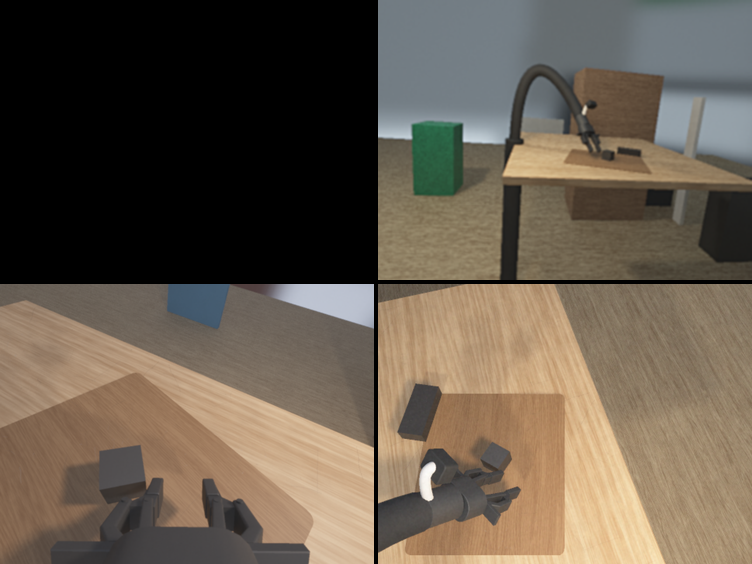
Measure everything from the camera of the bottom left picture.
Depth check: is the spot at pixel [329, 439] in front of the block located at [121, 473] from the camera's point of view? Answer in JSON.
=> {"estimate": false}
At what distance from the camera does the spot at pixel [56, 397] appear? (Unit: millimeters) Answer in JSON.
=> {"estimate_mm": 262}
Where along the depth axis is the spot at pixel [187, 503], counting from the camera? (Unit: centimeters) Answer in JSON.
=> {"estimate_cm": 19.3}
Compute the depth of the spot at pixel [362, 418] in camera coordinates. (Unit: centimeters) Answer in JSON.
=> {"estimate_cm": 170.5}
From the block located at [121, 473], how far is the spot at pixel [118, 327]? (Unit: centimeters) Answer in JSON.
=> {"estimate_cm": 239.7}
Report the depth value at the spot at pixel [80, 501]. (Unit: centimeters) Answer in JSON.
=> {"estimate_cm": 18.2}
